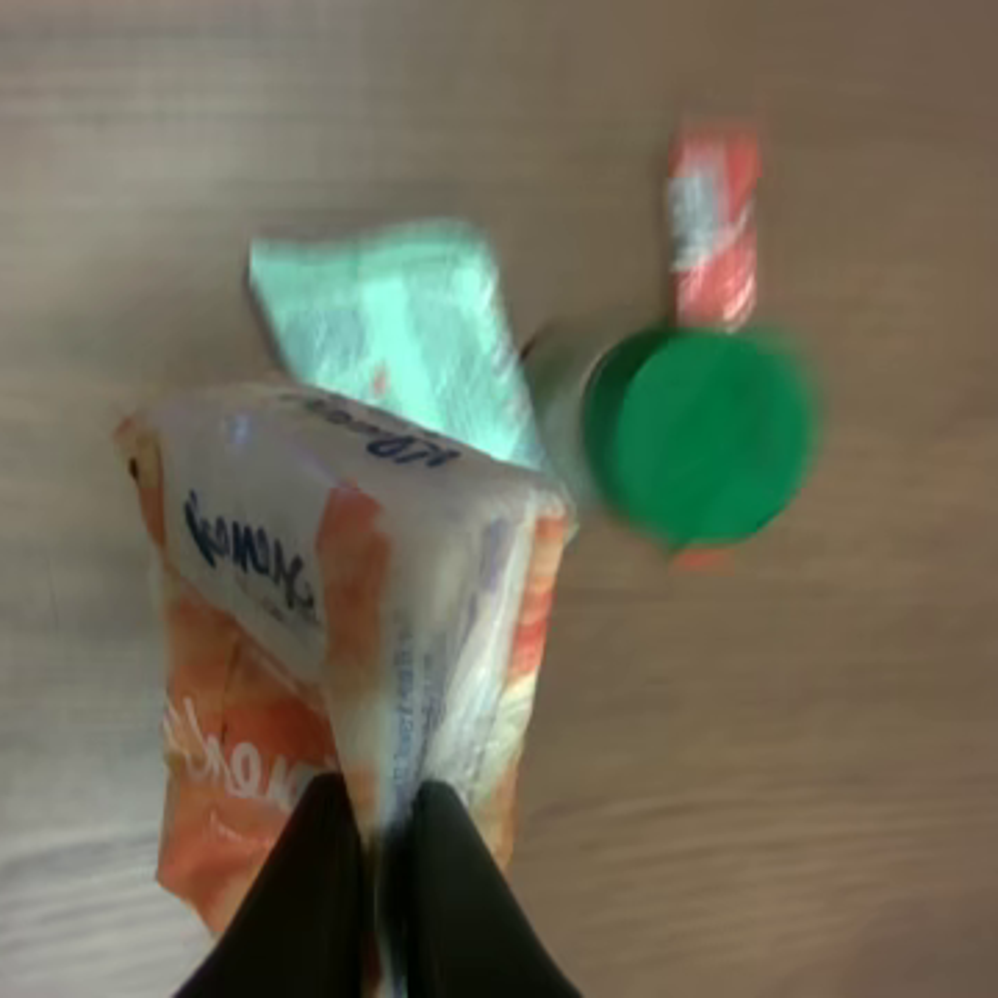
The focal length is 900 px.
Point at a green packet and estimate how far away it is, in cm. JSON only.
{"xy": [381, 303], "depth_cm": 27.7}
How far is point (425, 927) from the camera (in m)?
0.07
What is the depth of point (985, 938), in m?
0.46
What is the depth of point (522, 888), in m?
0.38
